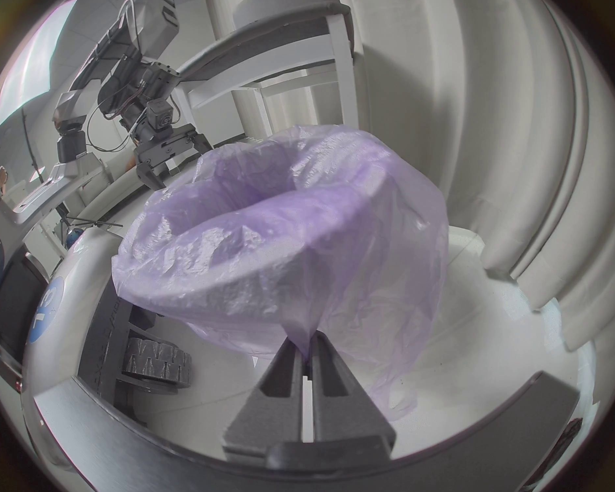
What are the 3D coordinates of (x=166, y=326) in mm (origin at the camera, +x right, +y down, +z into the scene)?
(-318, 183, 291)

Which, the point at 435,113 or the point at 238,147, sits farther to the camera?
the point at 435,113

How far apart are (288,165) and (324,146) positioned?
0.054 metres

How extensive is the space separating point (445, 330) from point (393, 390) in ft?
0.412

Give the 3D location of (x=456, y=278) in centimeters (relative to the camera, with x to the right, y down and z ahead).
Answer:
(29.0, 6.3, 26.0)

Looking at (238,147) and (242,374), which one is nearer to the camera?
(238,147)

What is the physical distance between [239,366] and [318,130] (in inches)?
13.71

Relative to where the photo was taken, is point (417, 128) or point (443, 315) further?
point (417, 128)

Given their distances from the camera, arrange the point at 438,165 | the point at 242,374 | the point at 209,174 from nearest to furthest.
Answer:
the point at 209,174 → the point at 242,374 → the point at 438,165

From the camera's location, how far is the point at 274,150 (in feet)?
0.596

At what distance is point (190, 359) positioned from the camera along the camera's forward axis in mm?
207

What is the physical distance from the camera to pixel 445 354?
0.594ft

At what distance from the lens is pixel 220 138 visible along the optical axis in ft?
7.198

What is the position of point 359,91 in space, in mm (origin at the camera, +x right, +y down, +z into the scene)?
(132, -390, 323)

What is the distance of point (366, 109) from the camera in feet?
1.140

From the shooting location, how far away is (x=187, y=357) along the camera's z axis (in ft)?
0.657

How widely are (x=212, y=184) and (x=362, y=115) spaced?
425 mm

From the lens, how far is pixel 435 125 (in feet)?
0.833

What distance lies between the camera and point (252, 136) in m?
1.991

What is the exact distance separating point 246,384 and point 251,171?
12.13 inches

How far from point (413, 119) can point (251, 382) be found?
2.022 feet

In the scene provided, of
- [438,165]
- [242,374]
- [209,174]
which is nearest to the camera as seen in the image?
[209,174]

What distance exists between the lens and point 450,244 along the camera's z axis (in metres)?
0.316
